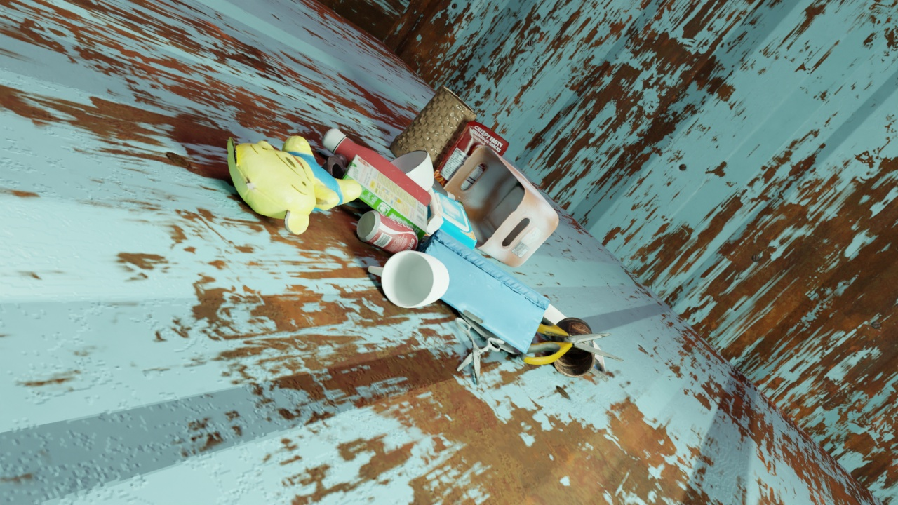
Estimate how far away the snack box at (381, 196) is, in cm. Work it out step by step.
Edge pixels: (346, 166), (426, 226)
Real size ≈ 17.6 cm
Size in the image = sqrt((426 - 346)^2 + (226 - 166)^2) = 100 px
Focal length ≈ 640 px
Distance = focal length * real size / size in the image = 640 * 17.6 / 100 = 112.6 cm
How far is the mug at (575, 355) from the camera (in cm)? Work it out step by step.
Edge pixels: (573, 317), (573, 377)
Real size ≈ 11.2 cm
Size in the image = 377 - 317 = 60 px
Distance = focal length * real size / size in the image = 640 * 11.2 / 60 = 119.5 cm
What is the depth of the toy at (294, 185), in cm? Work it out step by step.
Edge pixels: (227, 141), (361, 193)
Real size ≈ 20.1 cm
Size in the image = sqrt((361 - 227)^2 + (193 - 141)^2) = 144 px
Distance = focal length * real size / size in the image = 640 * 20.1 / 144 = 89.3 cm
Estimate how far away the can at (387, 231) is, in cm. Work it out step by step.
Edge pixels: (358, 221), (417, 245)
Real size ≈ 10.4 cm
Size in the image = sqrt((417 - 358)^2 + (245 - 221)^2) = 64 px
Distance = focal length * real size / size in the image = 640 * 10.4 / 64 = 104.0 cm
